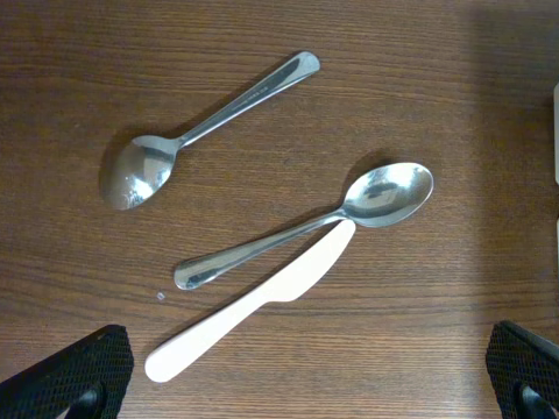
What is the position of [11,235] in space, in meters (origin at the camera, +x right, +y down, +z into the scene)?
(-0.192, 0.019, 0.288)

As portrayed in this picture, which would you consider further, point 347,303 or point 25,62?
point 25,62

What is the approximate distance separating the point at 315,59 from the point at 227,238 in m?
0.150

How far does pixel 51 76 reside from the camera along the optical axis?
0.299m

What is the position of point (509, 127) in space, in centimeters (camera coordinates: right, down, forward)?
(17.8, -6.4, 27.7)

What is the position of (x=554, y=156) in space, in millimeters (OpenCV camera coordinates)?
(213, -41, 273)

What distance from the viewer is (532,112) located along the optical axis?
0.911 ft

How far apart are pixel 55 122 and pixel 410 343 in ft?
1.010

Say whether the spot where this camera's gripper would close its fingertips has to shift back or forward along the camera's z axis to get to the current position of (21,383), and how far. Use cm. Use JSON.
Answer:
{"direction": "back", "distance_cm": 2.7}

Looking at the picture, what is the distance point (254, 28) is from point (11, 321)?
0.912 ft

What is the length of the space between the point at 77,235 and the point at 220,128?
0.424ft

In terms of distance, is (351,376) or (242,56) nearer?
(351,376)

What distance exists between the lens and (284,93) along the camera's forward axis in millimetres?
289

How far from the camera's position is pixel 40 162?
293mm

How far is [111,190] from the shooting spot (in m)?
0.283

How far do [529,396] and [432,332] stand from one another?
0.660 feet

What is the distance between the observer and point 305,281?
27.0 cm

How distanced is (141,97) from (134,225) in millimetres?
97

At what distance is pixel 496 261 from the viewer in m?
0.267

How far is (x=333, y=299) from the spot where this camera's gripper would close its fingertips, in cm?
18.1

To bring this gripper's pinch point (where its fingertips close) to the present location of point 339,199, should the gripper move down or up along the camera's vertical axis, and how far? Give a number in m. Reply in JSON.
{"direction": "up", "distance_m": 0.041}

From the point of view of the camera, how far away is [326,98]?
0.942ft

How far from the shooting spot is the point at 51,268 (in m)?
0.284

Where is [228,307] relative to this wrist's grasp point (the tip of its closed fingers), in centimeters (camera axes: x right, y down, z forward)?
(-4.3, 3.6, 17.6)

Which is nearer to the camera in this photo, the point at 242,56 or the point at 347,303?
the point at 347,303
